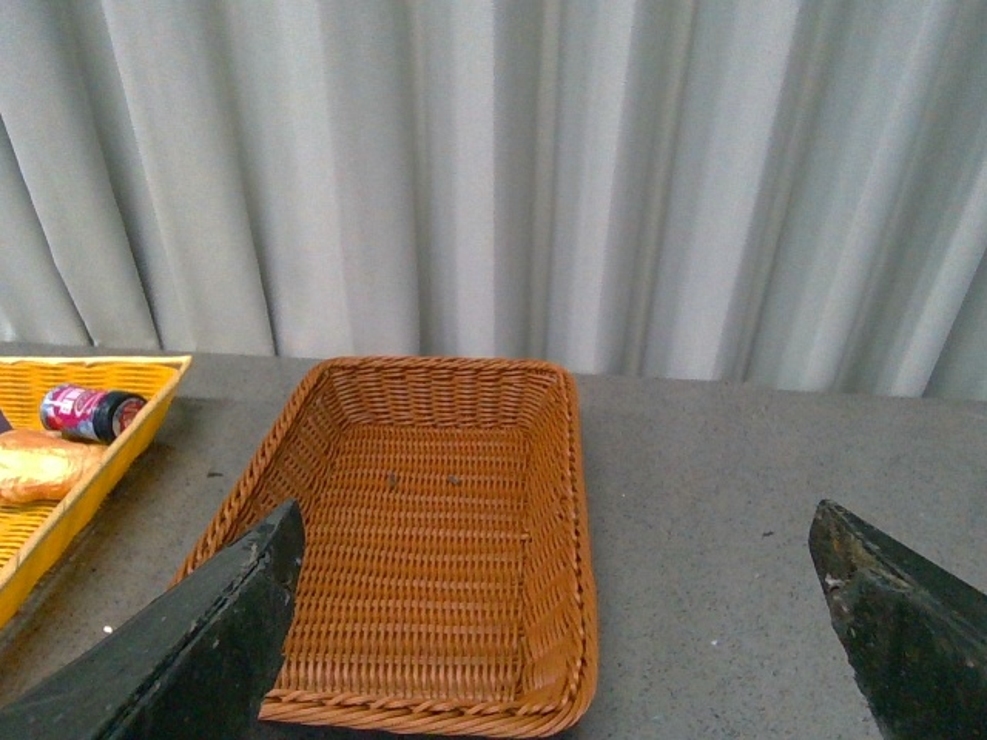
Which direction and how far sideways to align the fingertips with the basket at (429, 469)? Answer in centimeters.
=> left 6.5 cm
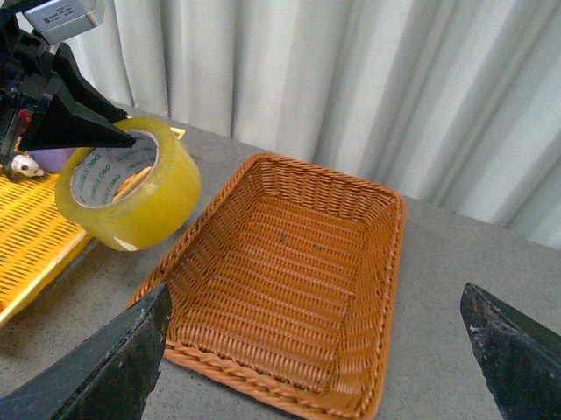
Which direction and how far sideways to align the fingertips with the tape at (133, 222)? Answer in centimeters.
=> left 12.3 cm
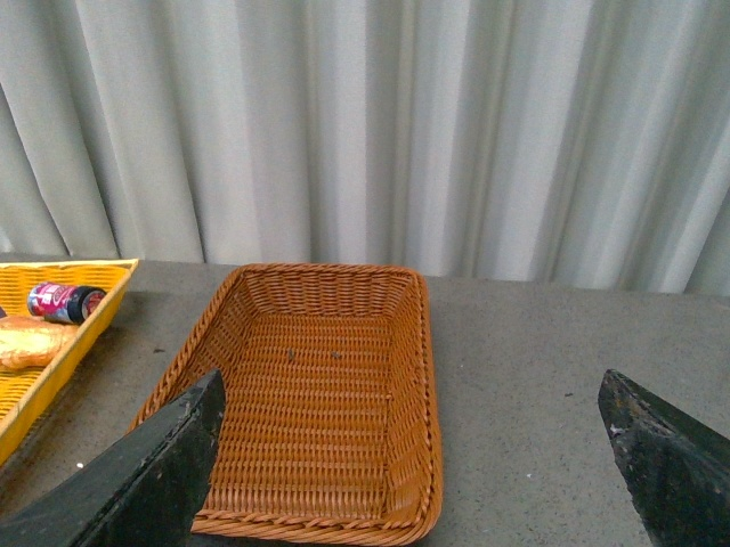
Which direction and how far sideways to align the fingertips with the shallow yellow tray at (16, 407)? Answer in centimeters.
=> left 30.3 cm
